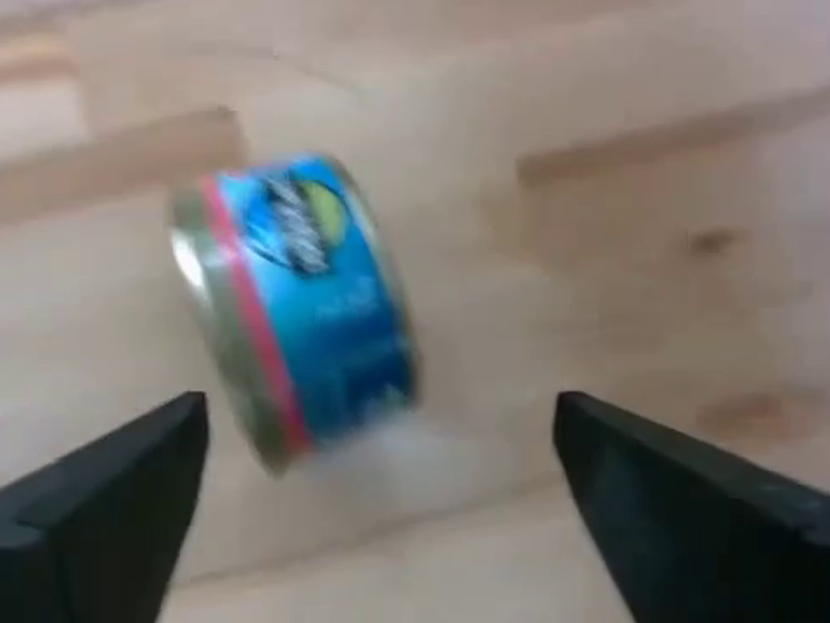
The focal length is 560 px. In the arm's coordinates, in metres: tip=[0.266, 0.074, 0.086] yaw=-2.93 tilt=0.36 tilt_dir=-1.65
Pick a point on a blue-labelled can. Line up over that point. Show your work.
Blue-labelled can: at (293, 312)
Where the gripper would land: (367, 398)
Offset right in the picture: about -0.017 m
Offset up in the picture: about 0.020 m
Picture right, in the arm's axes = (cos(yaw), sin(yaw)) = (cos(-2.93), sin(-2.93)) = (-0.978, -0.210)
Picture up, in the arm's axes = (-sin(yaw), cos(yaw)) = (0.210, -0.978)
Move = offset right * picture right + offset up * picture up = -0.017 * (-0.978, -0.210) + 0.020 * (0.210, -0.978) = (0.021, -0.016) m
Goal = tip + move = (0.266, 0.074) + (0.021, -0.016) = (0.287, 0.058) m
Distance to move = sqrt(0.021^2 + (-0.016)^2) = 0.026 m
Already lined up (within 0.02 m)? 0.026 >= 0.02, so no
